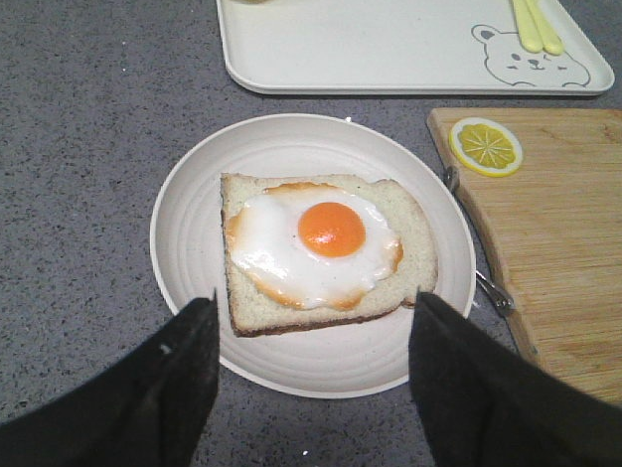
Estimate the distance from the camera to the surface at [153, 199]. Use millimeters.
321
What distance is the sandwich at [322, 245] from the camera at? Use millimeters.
293
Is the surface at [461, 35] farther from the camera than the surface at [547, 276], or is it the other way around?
surface at [461, 35]
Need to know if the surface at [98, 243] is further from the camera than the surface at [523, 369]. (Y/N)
Y.
